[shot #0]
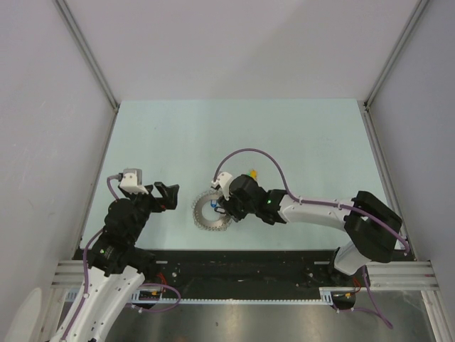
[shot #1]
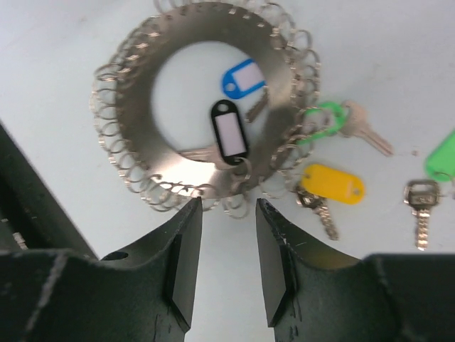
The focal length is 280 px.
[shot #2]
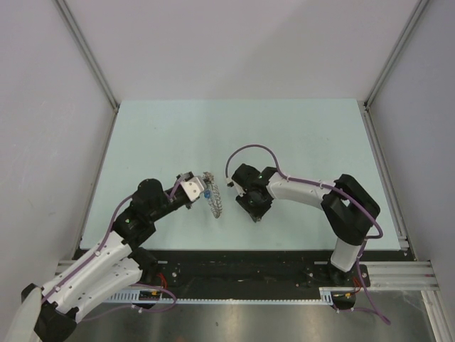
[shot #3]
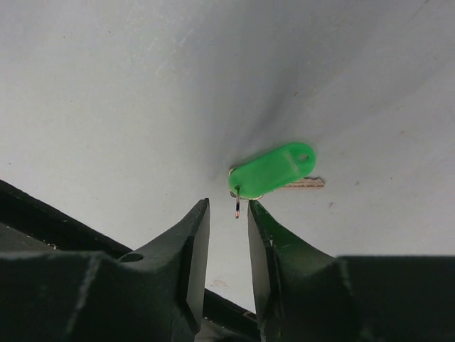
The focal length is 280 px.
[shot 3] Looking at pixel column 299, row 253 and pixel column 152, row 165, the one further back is pixel column 152, row 165.
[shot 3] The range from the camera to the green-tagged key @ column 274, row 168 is 15 centimeters.
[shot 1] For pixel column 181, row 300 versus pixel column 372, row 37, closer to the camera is pixel column 181, row 300.
